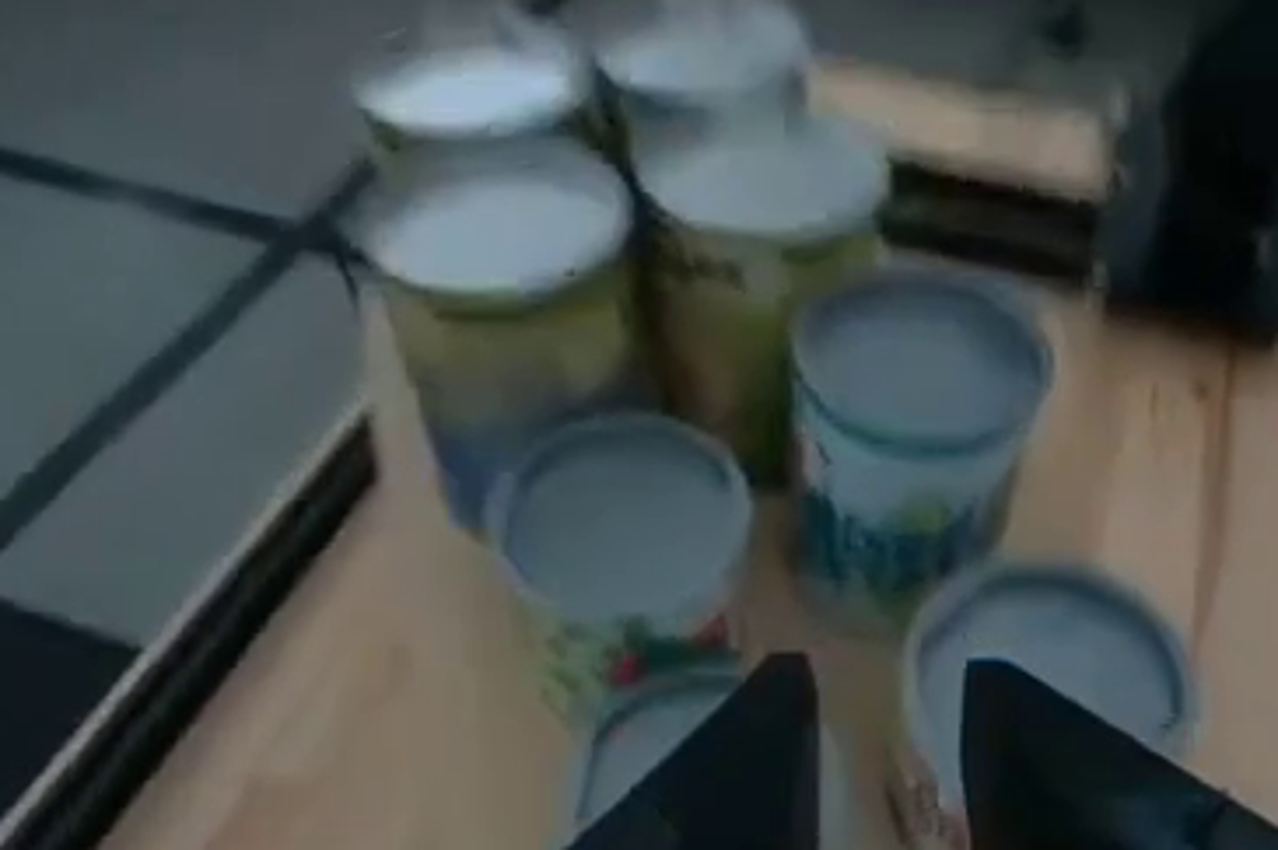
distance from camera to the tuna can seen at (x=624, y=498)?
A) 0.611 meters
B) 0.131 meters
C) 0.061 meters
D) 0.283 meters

D

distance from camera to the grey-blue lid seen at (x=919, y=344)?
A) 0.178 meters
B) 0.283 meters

B

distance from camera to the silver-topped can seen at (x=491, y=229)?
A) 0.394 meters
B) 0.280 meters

B

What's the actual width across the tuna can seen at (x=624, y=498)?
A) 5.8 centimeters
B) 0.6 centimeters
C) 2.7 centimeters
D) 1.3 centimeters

A

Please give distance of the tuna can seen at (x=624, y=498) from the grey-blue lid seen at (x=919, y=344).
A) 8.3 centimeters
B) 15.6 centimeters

A

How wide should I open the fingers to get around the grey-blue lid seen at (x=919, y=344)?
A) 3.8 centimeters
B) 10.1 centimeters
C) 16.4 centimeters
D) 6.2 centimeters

D

